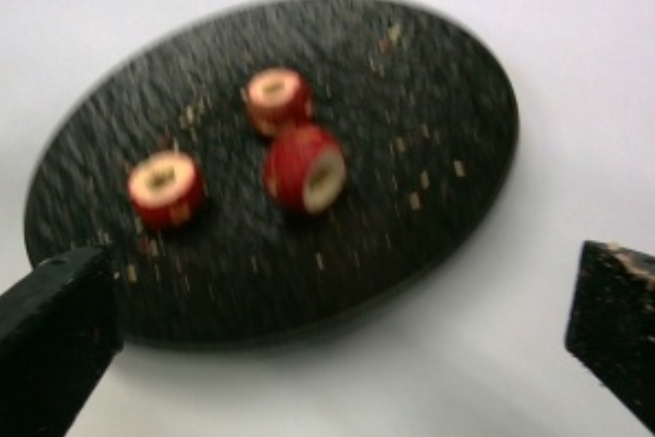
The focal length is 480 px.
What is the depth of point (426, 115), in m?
0.20
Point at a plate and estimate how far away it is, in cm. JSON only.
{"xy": [451, 113], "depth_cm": 19.0}
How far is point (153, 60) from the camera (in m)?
0.26
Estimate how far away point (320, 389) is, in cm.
15.3
